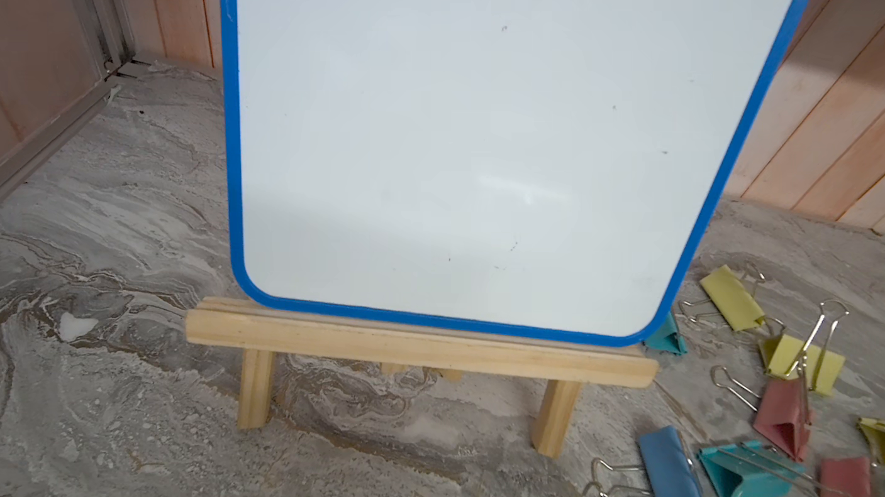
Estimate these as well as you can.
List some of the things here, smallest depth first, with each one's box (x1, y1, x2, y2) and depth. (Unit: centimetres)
1. pink binder clip: [753, 375, 813, 462]; 29.5 cm
2. yellow binder clip: [759, 299, 849, 395]; 32.6 cm
3. blue binder clip: [643, 312, 687, 356]; 33.0 cm
4. yellow binder clip: [680, 265, 765, 332]; 35.2 cm

